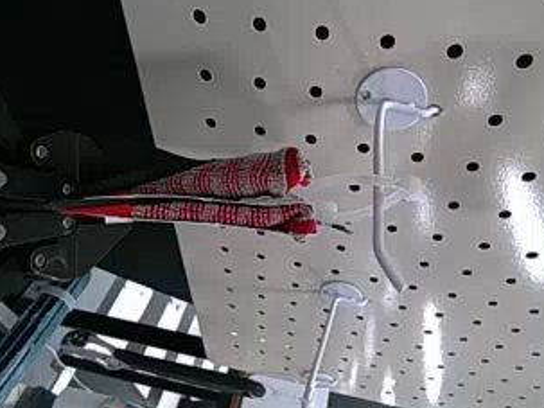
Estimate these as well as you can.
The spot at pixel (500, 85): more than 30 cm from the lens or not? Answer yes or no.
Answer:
No
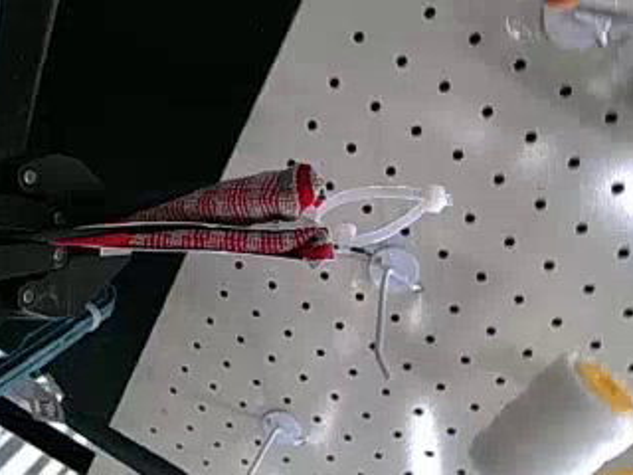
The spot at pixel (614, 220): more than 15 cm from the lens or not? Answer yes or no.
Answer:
Yes
